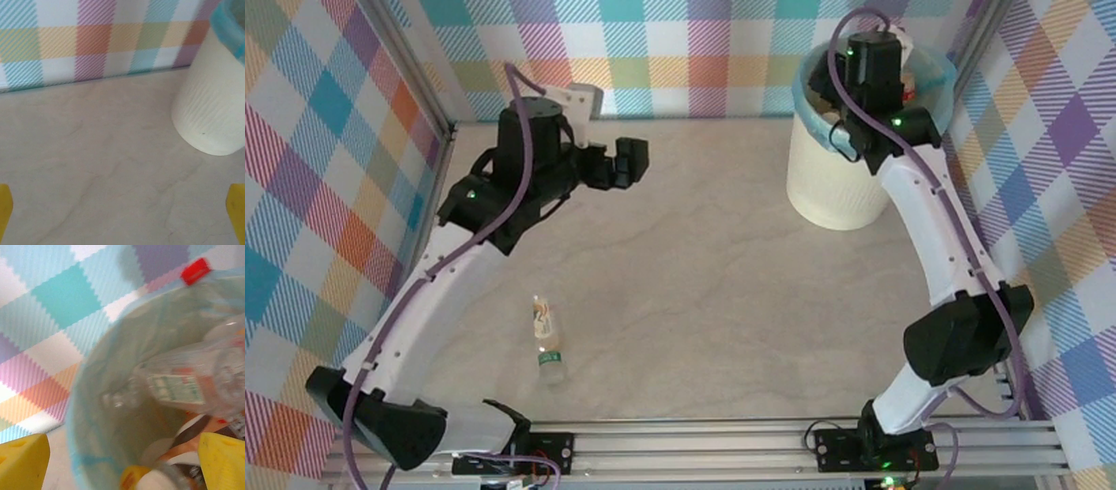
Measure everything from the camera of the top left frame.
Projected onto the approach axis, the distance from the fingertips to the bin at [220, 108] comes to 13 inches.
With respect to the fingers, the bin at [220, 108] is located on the right.
